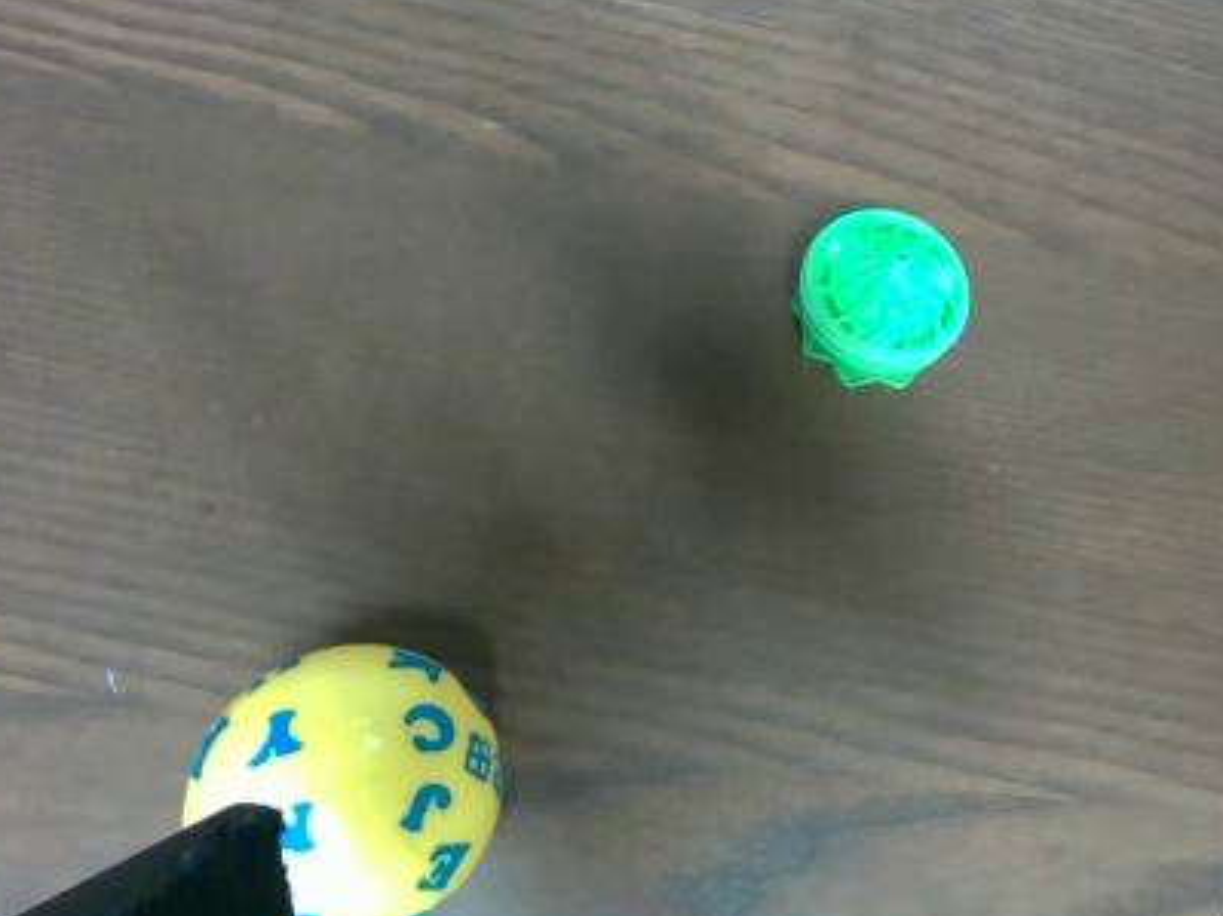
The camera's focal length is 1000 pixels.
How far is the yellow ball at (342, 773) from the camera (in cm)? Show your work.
Physical span ≈ 6.1 cm
Opposite edges: (254, 682), (455, 889)
Apparent span = √((455 - 254)² + (889 - 682)²) = 289 px
Distance = focal length · physical span / apparent span = 1000 · 6.1 / 289 = 21.1 cm
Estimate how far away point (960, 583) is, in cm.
29.9
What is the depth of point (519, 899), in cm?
25.5
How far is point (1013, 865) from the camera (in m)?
0.278
